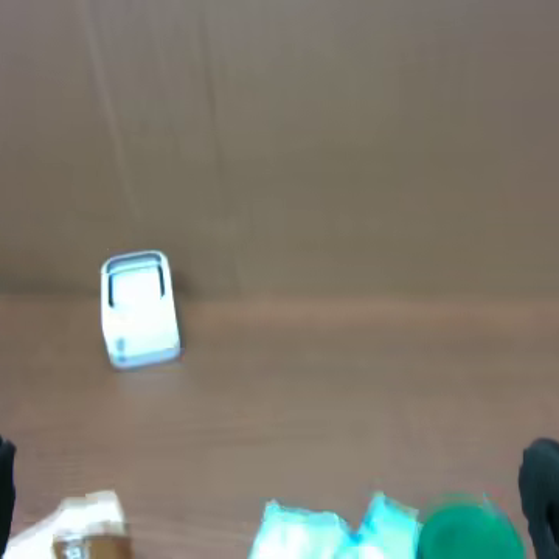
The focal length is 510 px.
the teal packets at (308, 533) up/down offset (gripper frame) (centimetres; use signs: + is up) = -27.5
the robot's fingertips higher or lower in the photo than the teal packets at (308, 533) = higher
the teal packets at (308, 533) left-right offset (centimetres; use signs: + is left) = -2.1
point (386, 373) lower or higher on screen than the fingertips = higher
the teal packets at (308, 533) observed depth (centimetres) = 39.3
